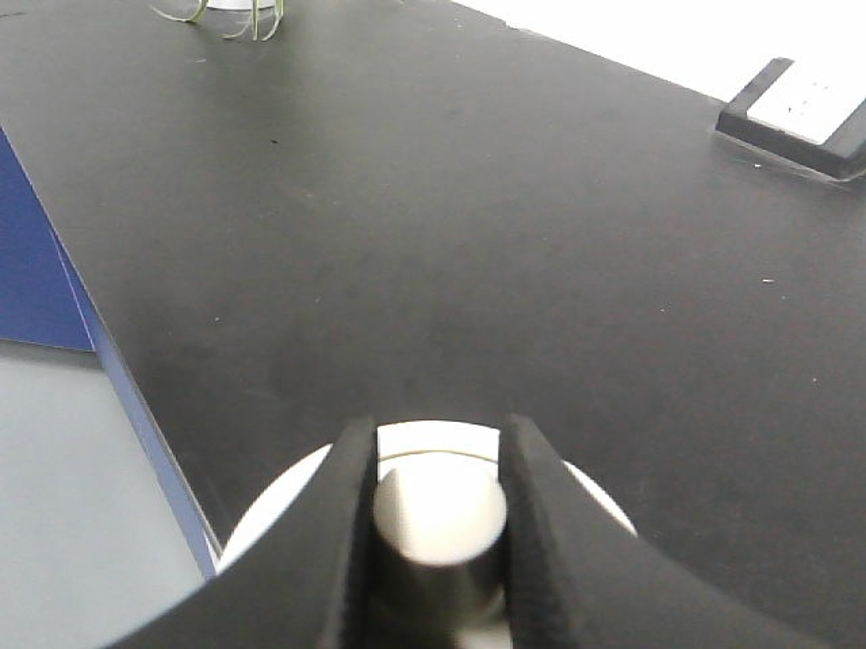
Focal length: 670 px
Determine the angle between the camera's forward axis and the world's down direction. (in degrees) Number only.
51
